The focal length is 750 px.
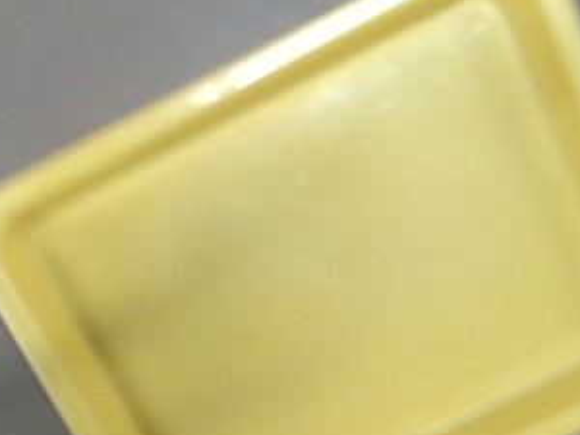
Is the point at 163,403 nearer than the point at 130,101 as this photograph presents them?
No

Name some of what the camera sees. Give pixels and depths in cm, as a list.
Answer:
- yellow tray [345,265]: 42.2 cm

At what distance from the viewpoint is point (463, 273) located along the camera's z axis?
42.7 centimetres

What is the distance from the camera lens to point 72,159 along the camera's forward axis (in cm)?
38.1

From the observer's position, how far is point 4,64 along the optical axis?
0.395 m

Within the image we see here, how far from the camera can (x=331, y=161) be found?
41.3 cm

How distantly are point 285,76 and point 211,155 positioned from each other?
0.058 metres

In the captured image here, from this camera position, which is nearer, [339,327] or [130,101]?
[130,101]

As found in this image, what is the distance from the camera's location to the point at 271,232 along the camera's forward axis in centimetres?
41.7

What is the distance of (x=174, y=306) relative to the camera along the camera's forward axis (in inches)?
16.52

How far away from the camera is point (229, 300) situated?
1.381ft

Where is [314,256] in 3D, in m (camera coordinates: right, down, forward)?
(0.013, 0.022, 0.420)

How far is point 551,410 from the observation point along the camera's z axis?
421 millimetres

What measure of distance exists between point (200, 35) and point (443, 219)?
16.6cm

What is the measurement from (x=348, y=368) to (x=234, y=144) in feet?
0.472

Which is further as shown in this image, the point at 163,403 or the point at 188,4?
the point at 163,403

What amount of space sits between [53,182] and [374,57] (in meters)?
0.181

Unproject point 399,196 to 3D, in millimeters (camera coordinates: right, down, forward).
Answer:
(60, -11, 418)
